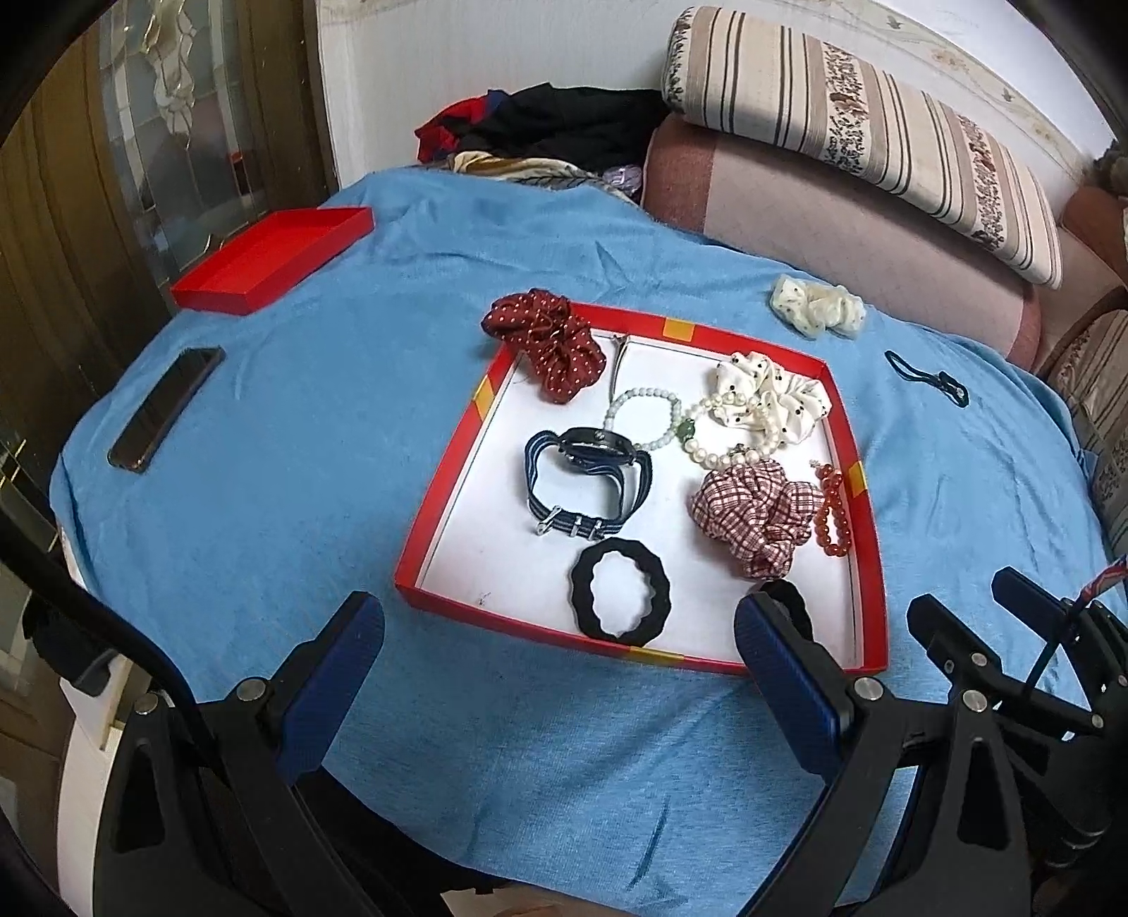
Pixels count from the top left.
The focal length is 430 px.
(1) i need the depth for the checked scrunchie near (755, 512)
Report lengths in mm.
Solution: 217 millimeters.
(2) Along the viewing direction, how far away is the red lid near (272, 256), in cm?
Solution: 47.1 centimeters.
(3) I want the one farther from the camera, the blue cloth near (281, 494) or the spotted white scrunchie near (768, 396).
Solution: The spotted white scrunchie.
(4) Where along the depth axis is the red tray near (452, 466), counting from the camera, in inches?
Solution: 9.7 inches.
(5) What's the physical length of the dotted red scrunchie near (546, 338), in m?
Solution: 0.089 meters.
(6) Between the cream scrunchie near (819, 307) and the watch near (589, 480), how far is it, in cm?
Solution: 33.5 centimeters.
